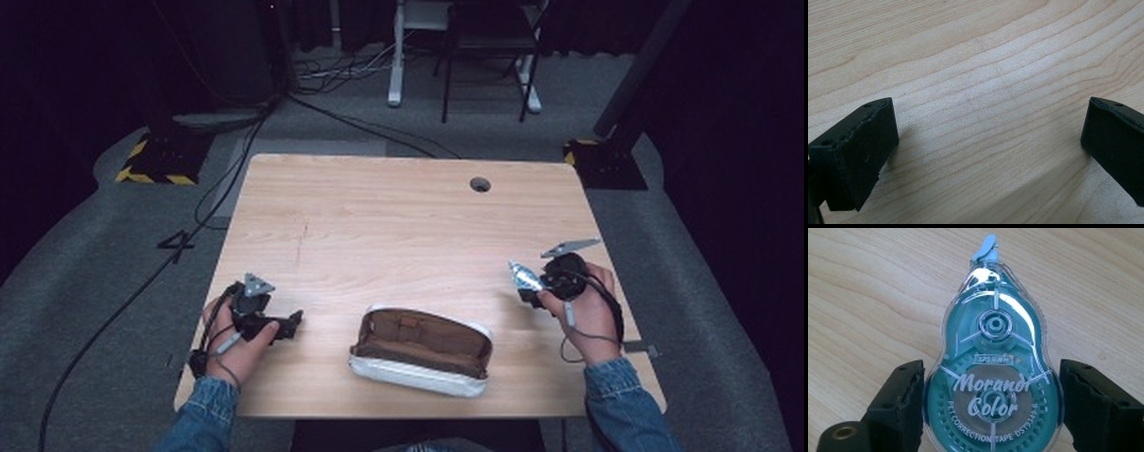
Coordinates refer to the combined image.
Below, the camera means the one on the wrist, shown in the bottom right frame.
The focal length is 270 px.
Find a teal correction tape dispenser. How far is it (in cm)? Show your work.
Pixel: (991, 378)
Opposite edges: (932, 372), (1043, 344)
Size in pixels = sqrt((1043 - 932)^2 + (372 - 344)^2) = 114 px
Real size: about 3.7 cm
Depth = focal length * real size / size in pixels = 270 * 3.7 / 114 = 8.8 cm
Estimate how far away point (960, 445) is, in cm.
8.0
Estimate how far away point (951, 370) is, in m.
0.082
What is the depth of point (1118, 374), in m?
0.161
